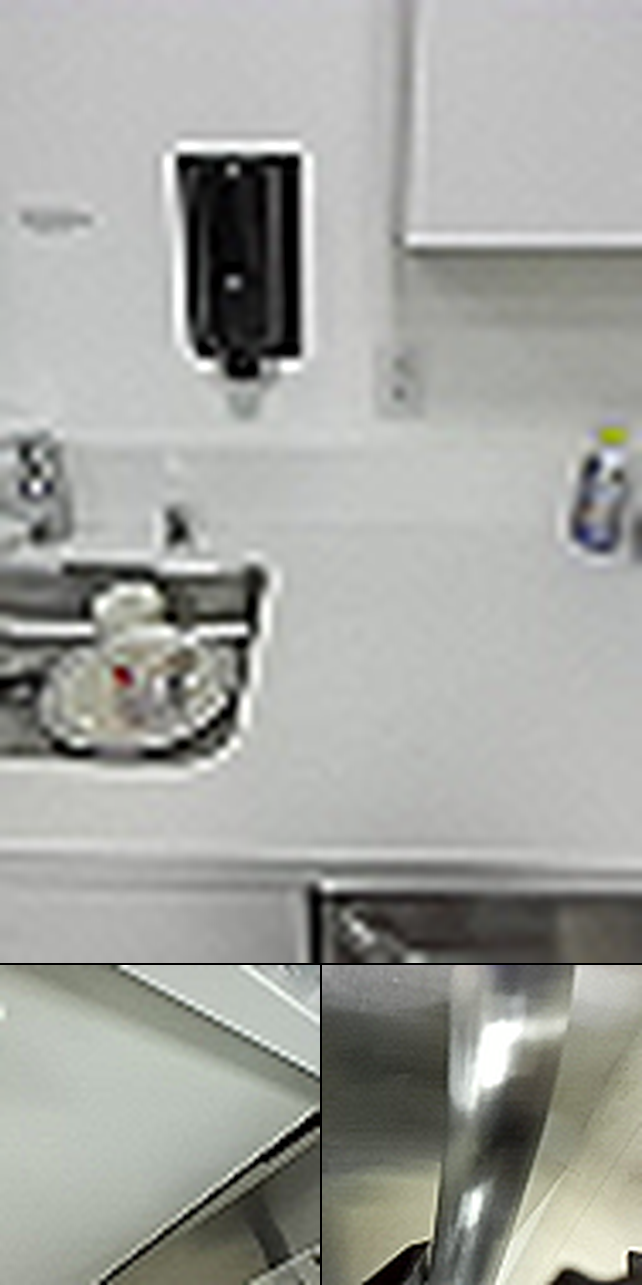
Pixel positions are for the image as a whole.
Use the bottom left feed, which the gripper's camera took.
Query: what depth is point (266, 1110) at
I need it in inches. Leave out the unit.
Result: 21
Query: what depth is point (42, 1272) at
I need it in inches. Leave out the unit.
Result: 27
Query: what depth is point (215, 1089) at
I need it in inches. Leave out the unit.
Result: 18
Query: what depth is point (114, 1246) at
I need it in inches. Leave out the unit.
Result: 28
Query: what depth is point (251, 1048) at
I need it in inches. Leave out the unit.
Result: 16
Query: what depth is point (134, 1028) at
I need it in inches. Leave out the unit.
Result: 13
